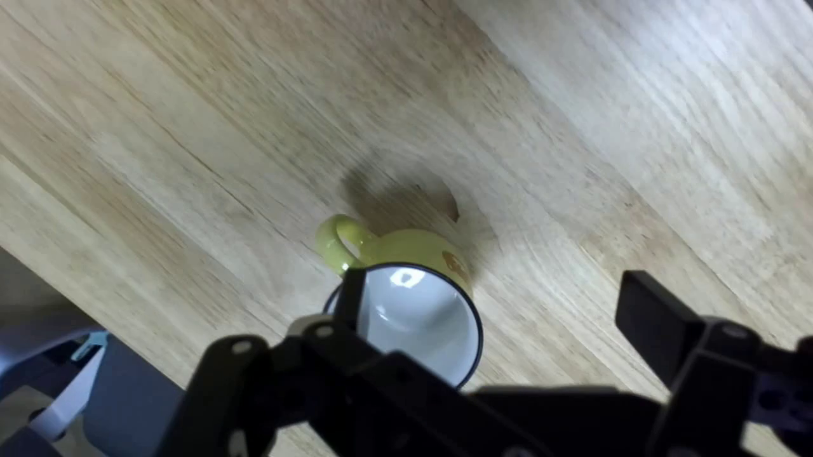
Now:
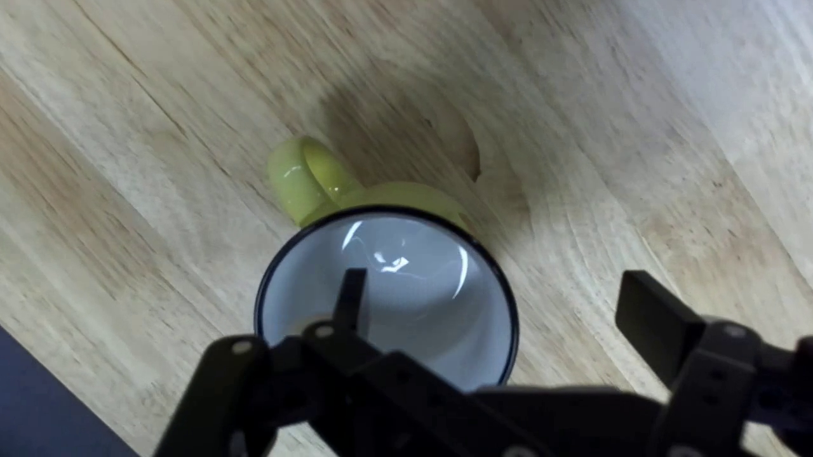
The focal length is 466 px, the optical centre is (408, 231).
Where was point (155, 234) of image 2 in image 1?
[240, 282]
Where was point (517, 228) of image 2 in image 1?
[490, 250]
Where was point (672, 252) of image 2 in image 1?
[604, 255]
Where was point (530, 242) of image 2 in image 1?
[501, 259]
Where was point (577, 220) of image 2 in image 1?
[532, 240]
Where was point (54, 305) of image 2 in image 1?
[175, 338]
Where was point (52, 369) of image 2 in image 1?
[178, 383]
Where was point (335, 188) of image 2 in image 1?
[360, 242]
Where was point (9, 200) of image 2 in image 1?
[139, 270]
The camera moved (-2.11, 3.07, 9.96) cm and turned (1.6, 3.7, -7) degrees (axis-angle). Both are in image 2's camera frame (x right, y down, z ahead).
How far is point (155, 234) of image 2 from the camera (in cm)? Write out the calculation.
In image 1: (240, 282)
Lens distortion: small
With the camera's turn undone = (240, 282) rotated by (-1.6, -3.7, 7) degrees = (199, 273)
Disparity in x = 199 − 155 = 44 px
Pixels from centre = 199 − 408 = -209 px
Depth = (focal length × move right − pixels from centre × move ahead) ÷ disparity = (466 × (-2.11) − (-209) × 9.96) ÷ 44 = (-983.26 − (-2081.64)) ÷ 44 = 1098.38 ÷ 44 = 25.0 cm
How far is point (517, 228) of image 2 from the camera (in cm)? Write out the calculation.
In image 1: (490, 250)
Lens distortion: small
With the camera's turn undone = (490, 250) rotated by (-1.6, -3.7, 7) degrees = (456, 271)
Disparity in x = 456 − 517 = -61 px
Pixels from centre = 456 − 408 = 48 px
Depth = (focal length × move right − pixels from centre × move ahead) ÷ disparity = (466 × (-2.11) − 48 × 9.96) ÷ (-61) = (-983.26 − 478.08) ÷ (-61) = -1461.34 ÷ (-61) = 24.0 cm
